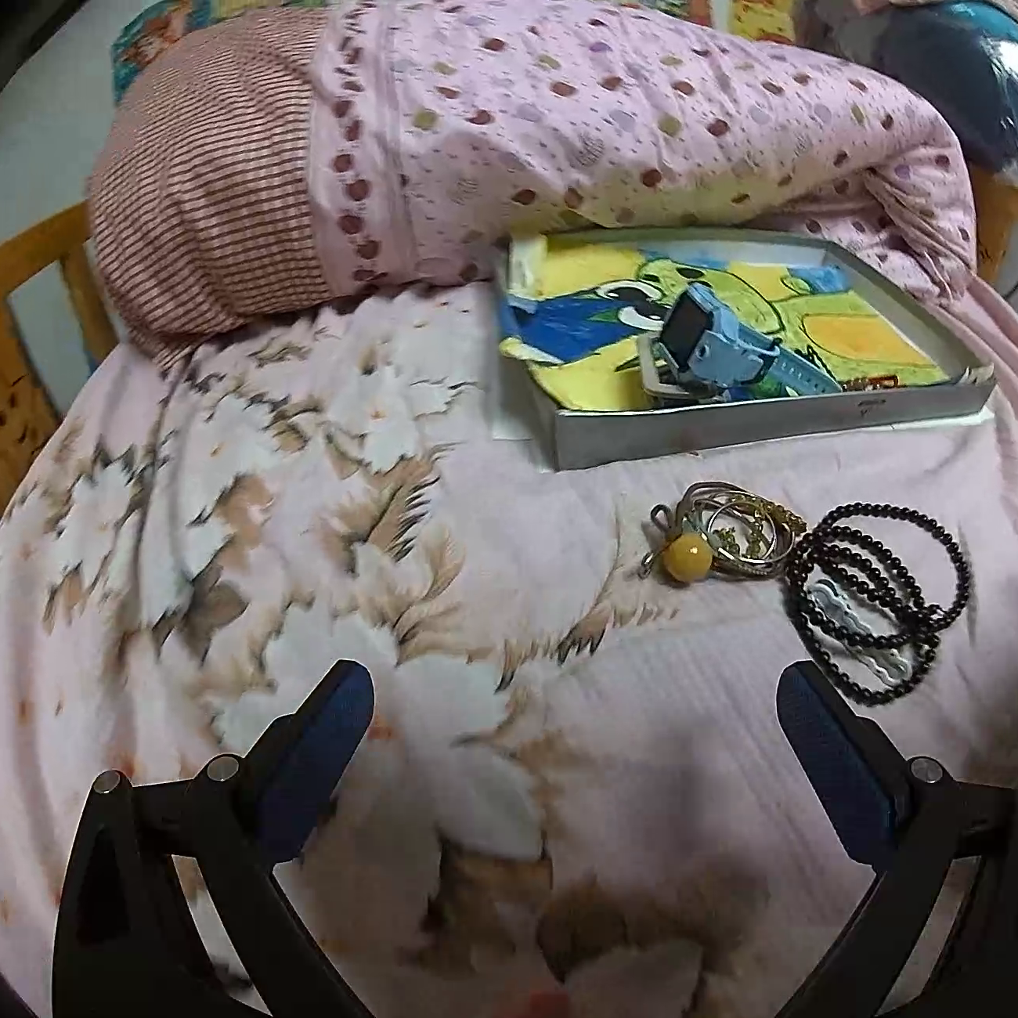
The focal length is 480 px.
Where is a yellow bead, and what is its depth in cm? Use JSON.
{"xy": [687, 560], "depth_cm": 17.3}
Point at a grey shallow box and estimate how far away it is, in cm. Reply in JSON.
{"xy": [583, 439], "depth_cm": 21.2}
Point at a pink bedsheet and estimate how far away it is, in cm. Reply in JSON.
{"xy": [574, 779], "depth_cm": 13.3}
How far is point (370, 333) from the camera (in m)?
0.303
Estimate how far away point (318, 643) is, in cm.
16.0
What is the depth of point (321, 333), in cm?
31.6
